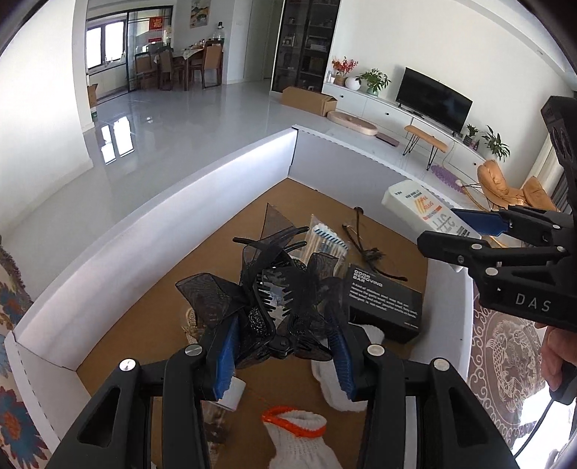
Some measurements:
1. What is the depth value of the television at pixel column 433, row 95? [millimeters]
1904 mm
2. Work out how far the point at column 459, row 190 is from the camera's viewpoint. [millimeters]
1709 mm
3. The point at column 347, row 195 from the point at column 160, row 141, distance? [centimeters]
197.0 cm
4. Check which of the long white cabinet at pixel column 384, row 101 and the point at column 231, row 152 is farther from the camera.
the long white cabinet at pixel column 384, row 101
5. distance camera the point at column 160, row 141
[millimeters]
1693 mm
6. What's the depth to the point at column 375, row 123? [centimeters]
239.8 cm
